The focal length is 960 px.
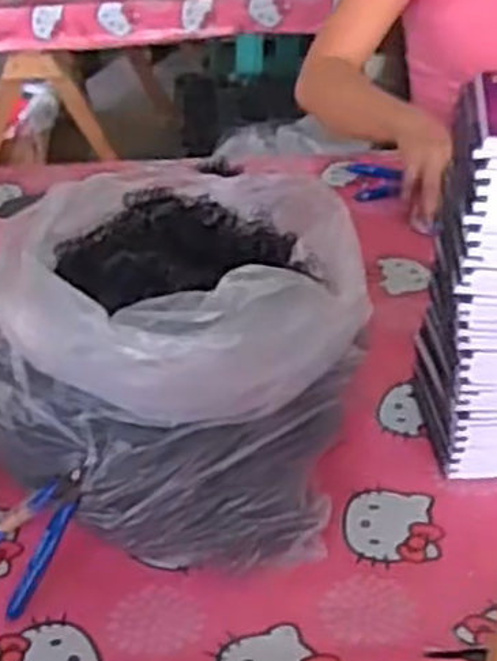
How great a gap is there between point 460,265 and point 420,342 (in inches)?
7.04

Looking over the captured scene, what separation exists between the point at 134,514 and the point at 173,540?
0.04 m

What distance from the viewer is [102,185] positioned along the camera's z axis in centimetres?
83.9

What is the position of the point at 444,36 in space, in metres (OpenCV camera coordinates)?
(0.280, -0.418, 1.437)

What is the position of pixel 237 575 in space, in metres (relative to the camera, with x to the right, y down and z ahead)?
(-0.008, 0.183, 0.699)

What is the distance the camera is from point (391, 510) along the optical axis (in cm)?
75.7

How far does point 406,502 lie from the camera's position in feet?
2.51

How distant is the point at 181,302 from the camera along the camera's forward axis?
67.7 cm

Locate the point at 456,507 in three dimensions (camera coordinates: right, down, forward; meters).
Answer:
(0.164, 0.142, 0.756)

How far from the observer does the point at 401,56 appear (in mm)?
1544

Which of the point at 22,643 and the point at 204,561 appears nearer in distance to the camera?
the point at 22,643

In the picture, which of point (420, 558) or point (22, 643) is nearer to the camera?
point (22, 643)

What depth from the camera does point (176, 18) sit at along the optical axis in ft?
7.56

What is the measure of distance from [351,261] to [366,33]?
65.8 centimetres

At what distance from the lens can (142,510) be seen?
26.58 inches

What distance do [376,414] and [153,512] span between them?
273mm

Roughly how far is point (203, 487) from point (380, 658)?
0.568ft

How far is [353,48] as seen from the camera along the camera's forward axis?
4.568ft

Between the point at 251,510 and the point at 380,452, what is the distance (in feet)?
0.56

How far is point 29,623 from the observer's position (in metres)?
0.66
